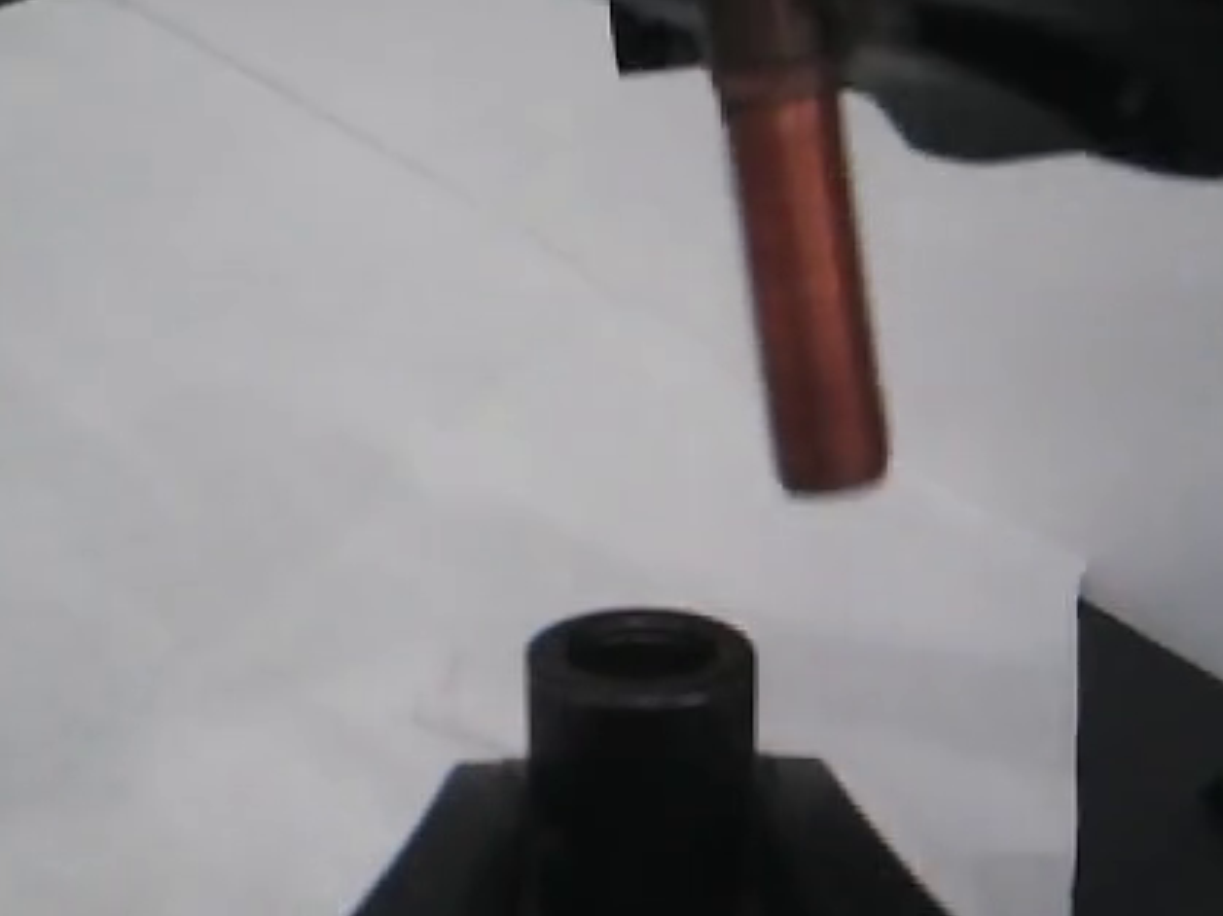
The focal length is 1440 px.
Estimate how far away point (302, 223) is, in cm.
59.8
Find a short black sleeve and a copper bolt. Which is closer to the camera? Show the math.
Short black sleeve: at (640, 786), depth ≈ 10.2 cm
Copper bolt: at (804, 264), depth ≈ 13.6 cm
Compare the depths: 10.2 < 13.6
Closer: short black sleeve
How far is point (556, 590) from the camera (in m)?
0.48
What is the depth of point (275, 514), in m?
0.46
